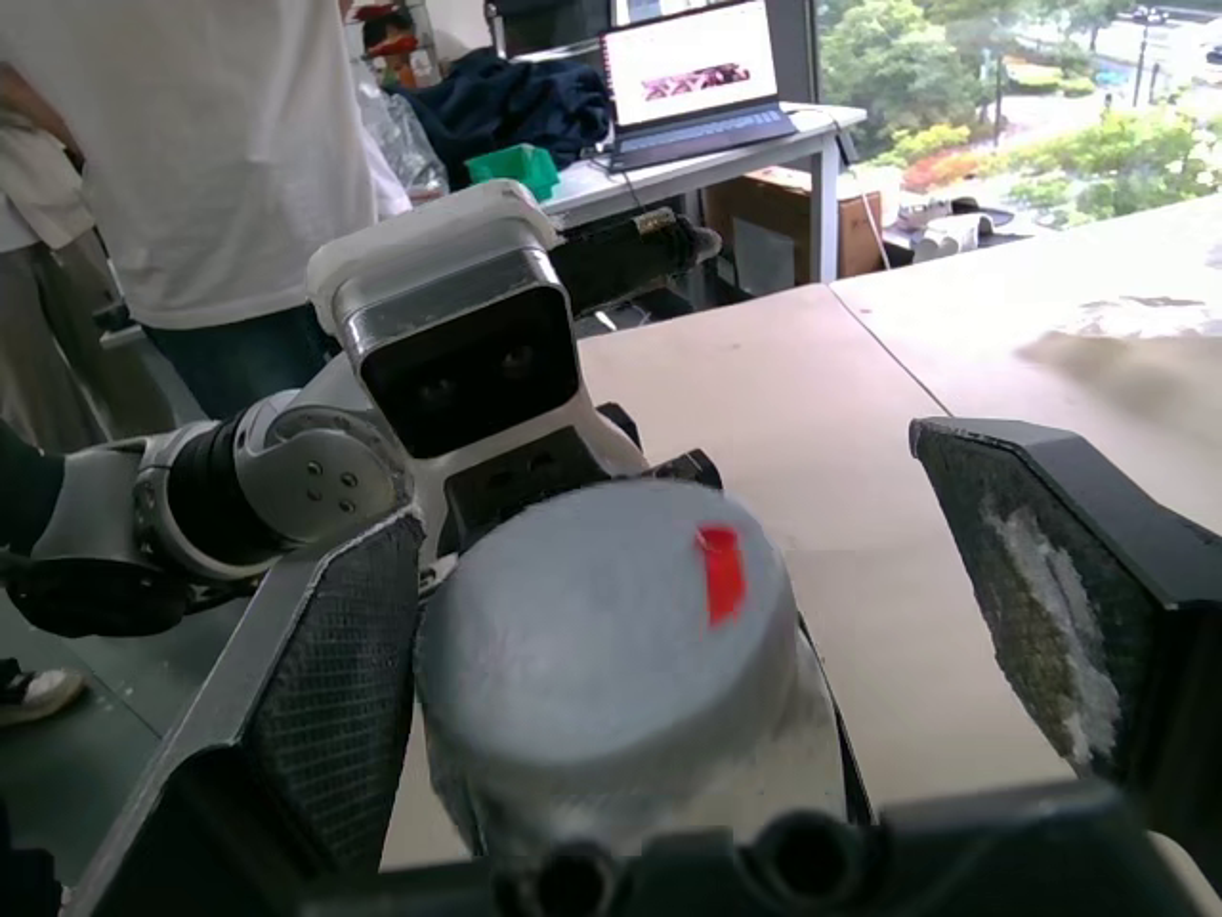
Of the white shirt located at (212, 134) and the lid located at (608, 633), which lies nearer to the camera? -> the lid
What does the lid located at (608, 633) measure across? -> 46 mm
need distance the lid located at (608, 633) to the white shirt located at (212, 134) -> 1048 mm
